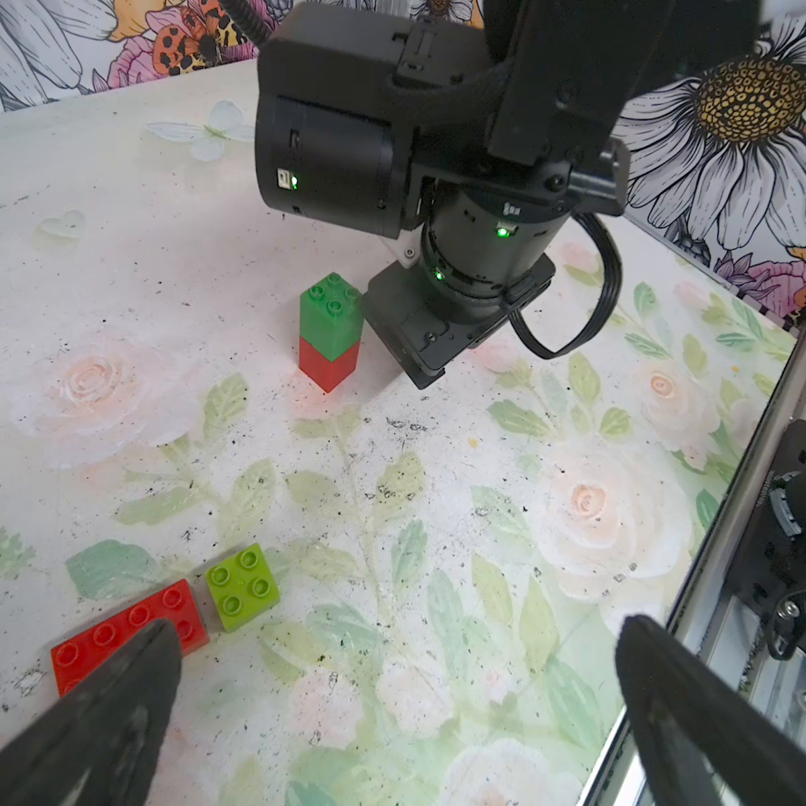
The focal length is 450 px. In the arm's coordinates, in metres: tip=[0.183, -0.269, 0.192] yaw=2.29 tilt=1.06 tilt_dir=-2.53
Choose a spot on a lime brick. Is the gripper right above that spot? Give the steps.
Lime brick: pixel (242, 589)
Going straight down, the gripper lands at: (343, 684)
Error right in the picture ≈ -0.058 m
Error up in the picture ≈ 0.040 m
Picture right, in the arm's axes = (cos(yaw), sin(yaw)) = (cos(2.29), sin(2.29)) = (-0.659, 0.752)
Picture up, in the arm's axes = (-sin(yaw), cos(yaw)) = (-0.752, -0.659)
Move = error right * picture right + error up * picture up = -0.058 * (-0.659, 0.752) + 0.040 * (-0.752, -0.659) = (0.008, -0.070) m
New position = tip + move = (0.183, -0.269) + (0.008, -0.070) = (0.191, -0.339) m
Distance to move = sqrt(0.008^2 + (-0.070)^2) = 0.070 m
Lined up (within 0.02 m)? 0.070 >= 0.02, so no
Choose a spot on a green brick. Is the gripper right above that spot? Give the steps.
Green brick: pixel (329, 310)
Going straight down, the gripper lands at: (343, 684)
Error right in the picture ≈ -0.027 m
Error up in the picture ≈ 0.188 m
Picture right, in the arm's axes = (cos(yaw), sin(yaw)) = (cos(2.29), sin(2.29)) = (-0.659, 0.752)
Picture up, in the arm's axes = (-sin(yaw), cos(yaw)) = (-0.752, -0.659)
Move = error right * picture right + error up * picture up = -0.027 * (-0.659, 0.752) + 0.188 * (-0.752, -0.659) = (-0.124, -0.144) m
New position = tip + move = (0.183, -0.269) + (-0.124, -0.144) = (0.059, -0.413) m
Distance to move = sqrt((-0.124)^2 + (-0.144)^2) = 0.190 m
Lined up (within 0.02 m)? 0.190 >= 0.02, so no
